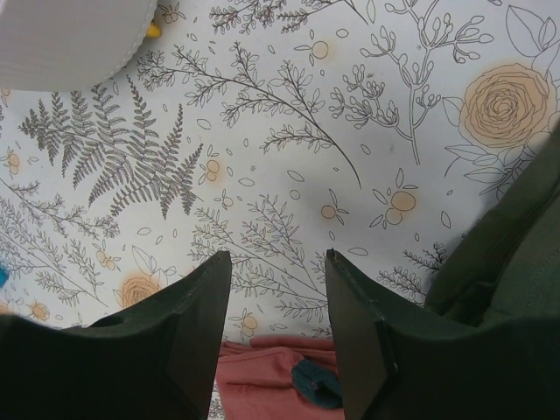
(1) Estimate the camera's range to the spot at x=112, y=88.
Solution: 229 millimeters
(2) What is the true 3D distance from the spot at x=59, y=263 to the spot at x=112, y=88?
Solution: 154 millimeters
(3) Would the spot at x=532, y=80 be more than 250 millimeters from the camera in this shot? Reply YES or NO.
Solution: NO
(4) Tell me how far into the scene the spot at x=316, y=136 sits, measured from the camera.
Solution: 196 millimeters
